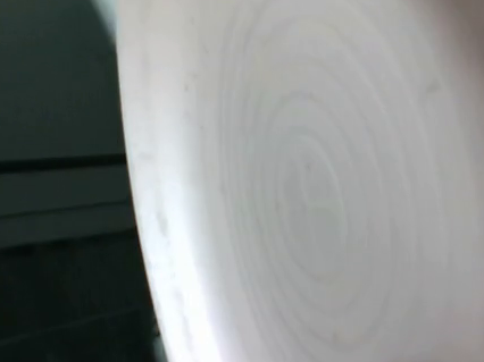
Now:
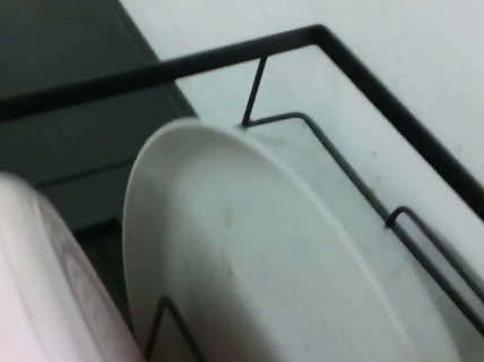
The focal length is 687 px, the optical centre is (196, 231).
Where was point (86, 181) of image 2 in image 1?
[114, 197]
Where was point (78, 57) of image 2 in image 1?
[105, 97]
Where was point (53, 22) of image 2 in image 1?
[86, 64]
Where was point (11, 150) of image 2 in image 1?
[60, 162]
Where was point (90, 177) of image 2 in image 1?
[116, 195]
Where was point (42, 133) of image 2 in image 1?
[80, 153]
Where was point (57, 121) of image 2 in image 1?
[90, 146]
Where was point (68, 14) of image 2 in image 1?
[97, 59]
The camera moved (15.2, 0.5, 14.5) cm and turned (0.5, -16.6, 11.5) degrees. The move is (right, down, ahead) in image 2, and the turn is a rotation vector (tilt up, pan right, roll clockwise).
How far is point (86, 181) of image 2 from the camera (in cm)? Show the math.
In image 1: (114, 197)
Lens distortion: small
With the camera's turn undone = (114, 197) rotated by (-0.5, 16.6, -11.5) degrees = (309, 200)
Parallax in x = 309 − 86 = 223 px
Pixels from centre = 309 − 196 = 113 px
Depth = (focal length × move right − pixels from centre × move ahead) ÷ parallax = (687 × 15.2 − 113 × 14.5) ÷ 223 = (10442.4 − 1638.5) ÷ 223 = 8803.9 ÷ 223 = 39.5 cm
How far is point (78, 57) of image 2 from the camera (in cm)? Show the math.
In image 1: (105, 97)
Lens distortion: small
With the camera's turn undone = (105, 97) rotated by (-0.5, 16.6, -11.5) degrees = (280, 104)
Parallax in x = 280 − 78 = 202 px
Pixels from centre = 280 − 196 = 84 px
Depth = (focal length × move right − pixels from centre × move ahead) ÷ parallax = (687 × 15.2 − 84 × 14.5) ÷ 202 = (10442.4 − 1218) ÷ 202 = 9224.4 ÷ 202 = 45.7 cm
